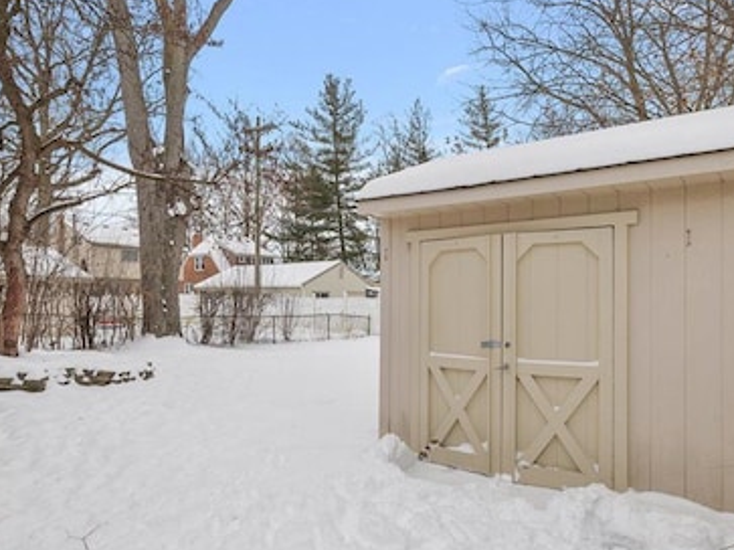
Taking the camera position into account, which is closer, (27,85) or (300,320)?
(27,85)

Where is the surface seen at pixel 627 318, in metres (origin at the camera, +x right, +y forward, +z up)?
(1.65, 3.87, -0.28)

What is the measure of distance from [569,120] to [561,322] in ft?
20.2

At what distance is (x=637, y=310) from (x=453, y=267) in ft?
4.56

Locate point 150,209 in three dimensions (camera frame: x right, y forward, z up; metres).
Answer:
(-4.06, 11.70, 1.22)

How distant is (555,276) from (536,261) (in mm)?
167

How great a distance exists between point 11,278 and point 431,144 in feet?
65.8

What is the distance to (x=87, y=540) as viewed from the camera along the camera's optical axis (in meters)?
3.48

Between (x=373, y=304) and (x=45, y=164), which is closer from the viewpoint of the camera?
(x=45, y=164)

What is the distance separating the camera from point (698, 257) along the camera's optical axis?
3.68 m

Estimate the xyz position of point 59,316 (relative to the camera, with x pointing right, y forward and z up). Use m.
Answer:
(-5.34, 10.75, -0.74)

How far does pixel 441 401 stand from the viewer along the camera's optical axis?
4742 mm

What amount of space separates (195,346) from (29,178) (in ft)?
14.4

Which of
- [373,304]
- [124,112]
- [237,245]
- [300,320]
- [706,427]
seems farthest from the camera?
[237,245]

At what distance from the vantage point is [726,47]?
7179 mm

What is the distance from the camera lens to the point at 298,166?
83.1ft

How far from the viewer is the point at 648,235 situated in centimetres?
387

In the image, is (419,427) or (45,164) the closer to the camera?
(419,427)

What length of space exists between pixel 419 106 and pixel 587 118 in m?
17.3

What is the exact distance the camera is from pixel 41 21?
855 cm

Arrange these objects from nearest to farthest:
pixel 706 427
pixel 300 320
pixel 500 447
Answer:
pixel 706 427, pixel 500 447, pixel 300 320

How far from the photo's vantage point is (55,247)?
15.8m

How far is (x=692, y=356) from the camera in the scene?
3.65 meters
